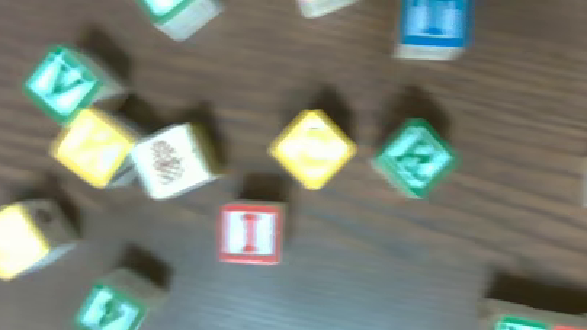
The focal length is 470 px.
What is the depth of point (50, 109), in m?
0.24
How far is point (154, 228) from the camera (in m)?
0.27
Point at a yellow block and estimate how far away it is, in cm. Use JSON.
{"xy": [7, 240], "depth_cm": 24.4}
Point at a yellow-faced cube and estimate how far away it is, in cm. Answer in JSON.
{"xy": [314, 149], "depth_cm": 23.8}
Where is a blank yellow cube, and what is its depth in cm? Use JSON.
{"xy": [95, 143], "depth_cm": 23.7}
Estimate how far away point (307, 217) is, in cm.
27.1
